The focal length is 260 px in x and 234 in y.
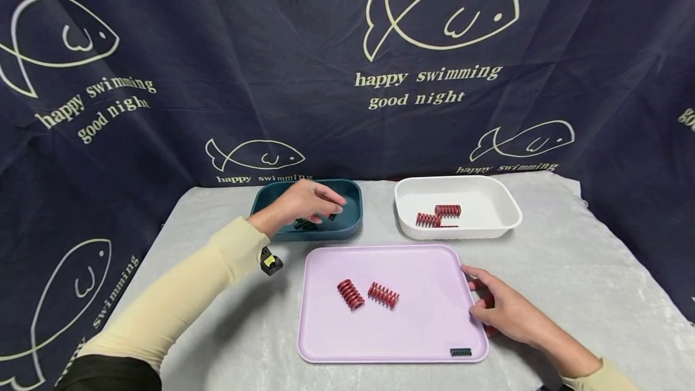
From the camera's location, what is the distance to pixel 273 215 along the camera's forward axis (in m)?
0.375

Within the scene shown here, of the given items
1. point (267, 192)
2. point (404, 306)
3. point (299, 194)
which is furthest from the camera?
point (267, 192)

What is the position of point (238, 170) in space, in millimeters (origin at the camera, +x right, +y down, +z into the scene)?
(-267, -71, 664)

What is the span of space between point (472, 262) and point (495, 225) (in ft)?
0.364

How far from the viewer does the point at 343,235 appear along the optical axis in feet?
1.780

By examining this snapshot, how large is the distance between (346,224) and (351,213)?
3.3 centimetres

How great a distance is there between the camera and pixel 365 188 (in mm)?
670

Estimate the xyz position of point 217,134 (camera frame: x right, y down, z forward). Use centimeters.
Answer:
(-27.5, -14.9, 56.5)

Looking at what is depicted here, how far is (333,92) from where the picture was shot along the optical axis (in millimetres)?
468

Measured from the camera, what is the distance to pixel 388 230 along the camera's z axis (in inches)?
22.56

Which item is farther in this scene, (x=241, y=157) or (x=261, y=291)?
(x=241, y=157)

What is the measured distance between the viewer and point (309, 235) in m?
0.526

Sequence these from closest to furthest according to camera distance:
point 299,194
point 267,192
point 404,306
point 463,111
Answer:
point 299,194, point 404,306, point 463,111, point 267,192

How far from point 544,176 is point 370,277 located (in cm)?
54.7

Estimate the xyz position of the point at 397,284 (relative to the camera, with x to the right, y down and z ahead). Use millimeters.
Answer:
(105, 188, 482)

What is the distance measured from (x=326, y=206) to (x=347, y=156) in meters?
0.208

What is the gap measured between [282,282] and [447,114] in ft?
1.649

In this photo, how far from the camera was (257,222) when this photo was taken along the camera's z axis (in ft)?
1.194

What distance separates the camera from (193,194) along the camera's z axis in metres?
0.706

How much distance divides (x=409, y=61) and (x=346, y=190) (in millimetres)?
326

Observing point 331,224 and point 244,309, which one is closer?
point 244,309

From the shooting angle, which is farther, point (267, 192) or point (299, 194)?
point (267, 192)

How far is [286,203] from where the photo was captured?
39.1 centimetres
